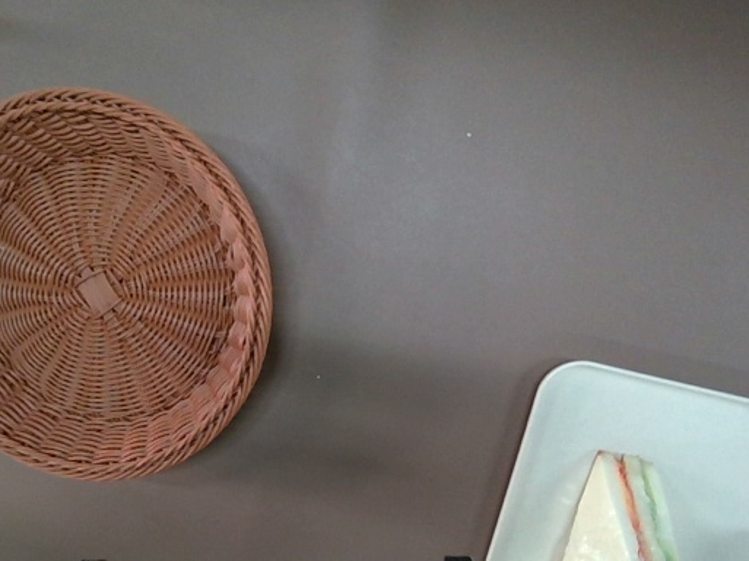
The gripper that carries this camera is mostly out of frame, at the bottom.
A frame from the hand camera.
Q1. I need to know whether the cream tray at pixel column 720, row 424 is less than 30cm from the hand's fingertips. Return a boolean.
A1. False

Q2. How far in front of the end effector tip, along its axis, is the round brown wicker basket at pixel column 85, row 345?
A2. The round brown wicker basket at pixel column 85, row 345: 31.7cm.

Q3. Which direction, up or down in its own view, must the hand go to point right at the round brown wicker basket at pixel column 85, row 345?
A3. Should be up.

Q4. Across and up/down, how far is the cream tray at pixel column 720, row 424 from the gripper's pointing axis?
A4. You'd move 33.4cm right and 4.6cm down.

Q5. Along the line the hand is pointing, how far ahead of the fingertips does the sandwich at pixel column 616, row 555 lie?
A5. Roughly 23.6cm.

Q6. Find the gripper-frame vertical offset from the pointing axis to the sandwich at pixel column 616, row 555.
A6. Move the gripper 13.6cm down.

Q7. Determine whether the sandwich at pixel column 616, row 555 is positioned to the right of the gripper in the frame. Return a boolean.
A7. True

